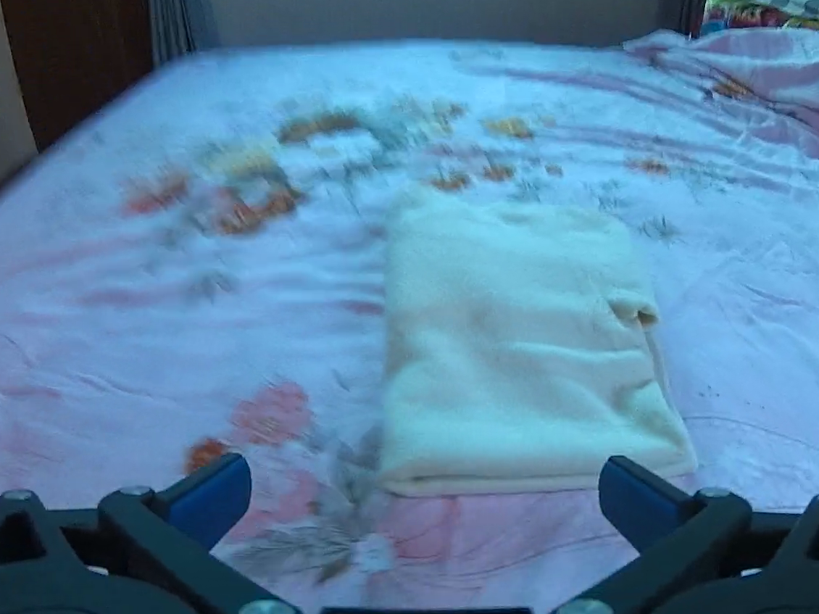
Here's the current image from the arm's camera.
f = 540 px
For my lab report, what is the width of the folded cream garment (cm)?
18 centimeters
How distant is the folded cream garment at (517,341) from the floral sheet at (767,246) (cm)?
33 centimeters
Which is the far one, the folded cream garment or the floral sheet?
The floral sheet
